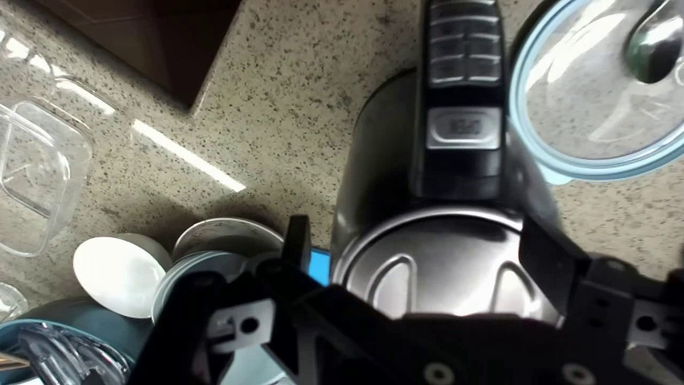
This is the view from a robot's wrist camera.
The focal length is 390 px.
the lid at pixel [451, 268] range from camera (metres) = 0.177
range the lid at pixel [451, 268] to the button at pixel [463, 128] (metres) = 0.062
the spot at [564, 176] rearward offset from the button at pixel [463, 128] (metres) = 0.228
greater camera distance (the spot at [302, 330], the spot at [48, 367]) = spot at [48, 367]
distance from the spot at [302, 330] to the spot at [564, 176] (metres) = 0.384
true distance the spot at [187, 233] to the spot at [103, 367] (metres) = 0.197
